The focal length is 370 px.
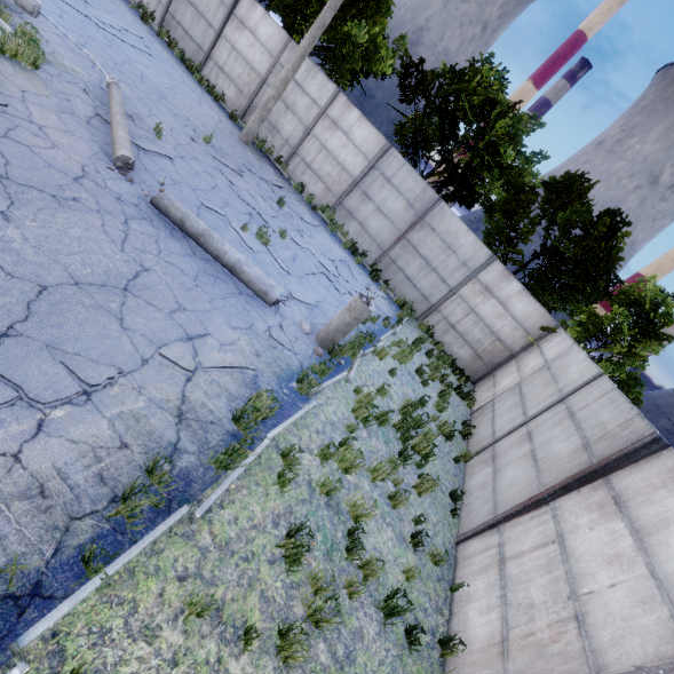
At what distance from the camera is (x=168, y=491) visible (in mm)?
3793

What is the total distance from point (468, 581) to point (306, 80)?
16747 mm

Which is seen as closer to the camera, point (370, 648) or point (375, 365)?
point (370, 648)

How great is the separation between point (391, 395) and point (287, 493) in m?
4.63

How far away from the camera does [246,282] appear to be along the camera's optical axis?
23.9ft

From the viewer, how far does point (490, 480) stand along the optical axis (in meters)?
7.79

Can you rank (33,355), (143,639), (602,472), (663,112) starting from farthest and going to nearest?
1. (663,112)
2. (602,472)
3. (33,355)
4. (143,639)

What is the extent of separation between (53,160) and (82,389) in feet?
14.4

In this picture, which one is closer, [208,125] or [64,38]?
[64,38]

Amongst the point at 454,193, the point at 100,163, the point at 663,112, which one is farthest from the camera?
the point at 663,112

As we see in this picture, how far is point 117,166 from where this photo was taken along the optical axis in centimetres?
684

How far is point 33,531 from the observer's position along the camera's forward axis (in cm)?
279

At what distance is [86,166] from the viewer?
635 centimetres

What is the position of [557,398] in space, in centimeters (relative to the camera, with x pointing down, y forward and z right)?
(140, 840, 500)

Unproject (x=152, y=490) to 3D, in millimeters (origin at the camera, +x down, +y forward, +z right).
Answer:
(1562, 3689, -1880)

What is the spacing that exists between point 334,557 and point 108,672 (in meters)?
2.67

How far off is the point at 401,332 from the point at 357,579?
898 cm

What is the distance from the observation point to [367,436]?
23.2ft

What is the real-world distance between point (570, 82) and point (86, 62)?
93.4 m

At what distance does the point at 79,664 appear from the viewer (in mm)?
2464

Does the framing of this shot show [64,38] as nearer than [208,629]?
No

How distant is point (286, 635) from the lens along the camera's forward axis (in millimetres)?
3580

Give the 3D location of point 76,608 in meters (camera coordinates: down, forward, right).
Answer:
(2.07, 2.75, -2.00)
